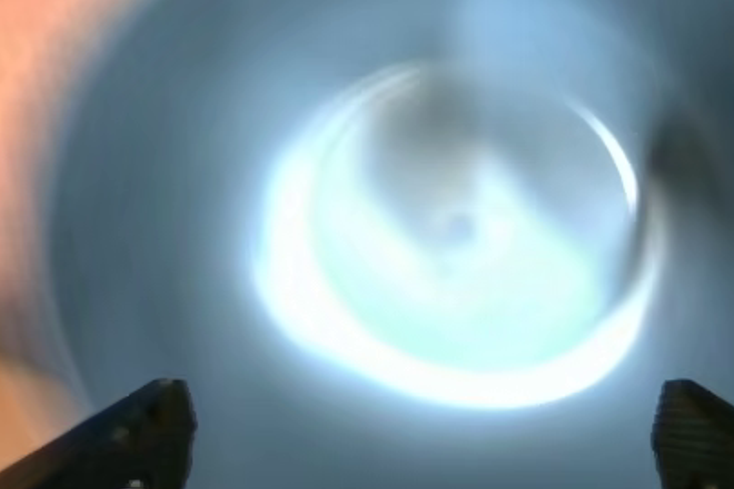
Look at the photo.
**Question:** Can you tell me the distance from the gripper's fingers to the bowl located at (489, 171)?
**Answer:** Approximately 7.8 centimeters.

